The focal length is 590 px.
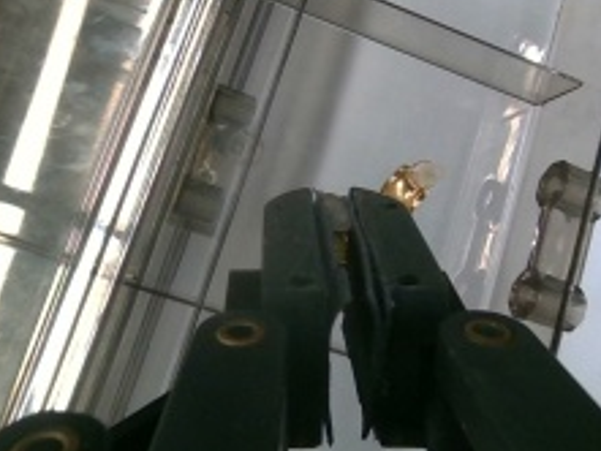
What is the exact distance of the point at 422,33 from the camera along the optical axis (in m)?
0.215

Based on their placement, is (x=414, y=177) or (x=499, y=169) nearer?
(x=414, y=177)

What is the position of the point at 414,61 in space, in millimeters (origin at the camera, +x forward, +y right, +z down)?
(214, 41, -60)

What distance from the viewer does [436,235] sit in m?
0.211

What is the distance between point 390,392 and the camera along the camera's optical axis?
0.266 feet

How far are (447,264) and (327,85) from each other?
0.076 metres

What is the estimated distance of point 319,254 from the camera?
8.9 cm

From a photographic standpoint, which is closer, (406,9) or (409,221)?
(409,221)

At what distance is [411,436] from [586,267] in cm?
16.5

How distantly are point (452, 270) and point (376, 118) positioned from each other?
0.060 metres

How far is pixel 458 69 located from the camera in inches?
8.52

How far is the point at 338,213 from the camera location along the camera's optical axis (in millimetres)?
113

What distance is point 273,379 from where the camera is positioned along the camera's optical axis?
0.064 metres

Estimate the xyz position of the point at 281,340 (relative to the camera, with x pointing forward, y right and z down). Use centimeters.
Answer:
(7.0, -0.2, 1.4)

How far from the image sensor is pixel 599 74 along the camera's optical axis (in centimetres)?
13.0

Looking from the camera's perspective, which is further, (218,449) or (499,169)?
(499,169)

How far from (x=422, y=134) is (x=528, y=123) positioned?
0.041m

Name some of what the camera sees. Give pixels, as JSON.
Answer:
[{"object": "clear latch", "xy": [553, 245]}]
